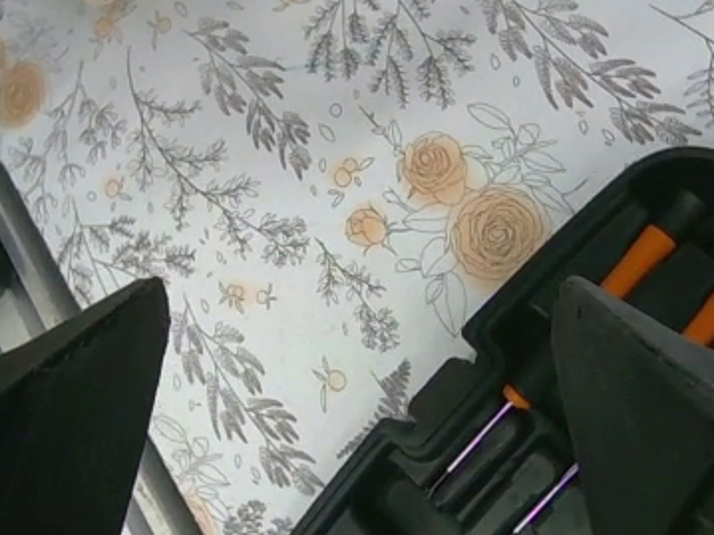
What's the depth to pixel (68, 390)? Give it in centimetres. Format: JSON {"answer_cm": 10.2}
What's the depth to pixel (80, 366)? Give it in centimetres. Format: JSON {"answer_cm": 10.5}
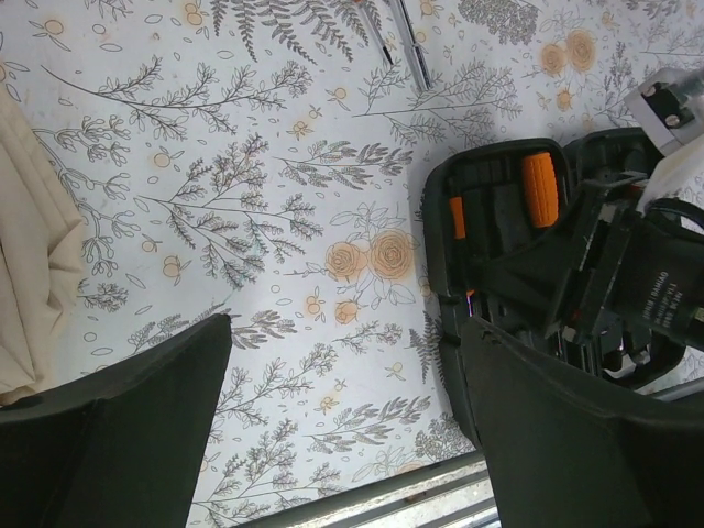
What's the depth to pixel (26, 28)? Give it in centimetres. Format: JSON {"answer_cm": 23.5}
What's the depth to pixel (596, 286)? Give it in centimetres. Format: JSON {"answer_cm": 23.7}
